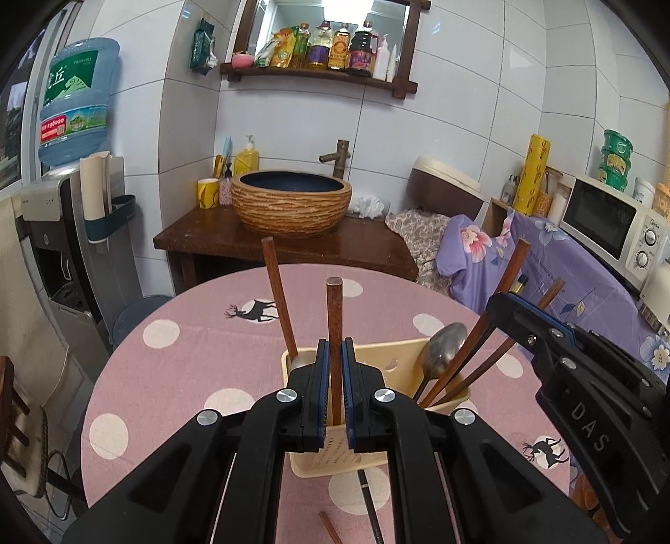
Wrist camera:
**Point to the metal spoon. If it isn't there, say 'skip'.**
(442, 350)

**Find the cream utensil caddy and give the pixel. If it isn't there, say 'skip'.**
(335, 456)

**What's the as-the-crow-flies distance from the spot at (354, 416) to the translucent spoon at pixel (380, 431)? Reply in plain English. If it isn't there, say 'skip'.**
skip

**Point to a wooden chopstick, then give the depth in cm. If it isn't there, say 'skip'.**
(334, 331), 11.5 cm

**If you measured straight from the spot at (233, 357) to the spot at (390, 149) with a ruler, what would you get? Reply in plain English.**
That's roughly 95.7 cm.

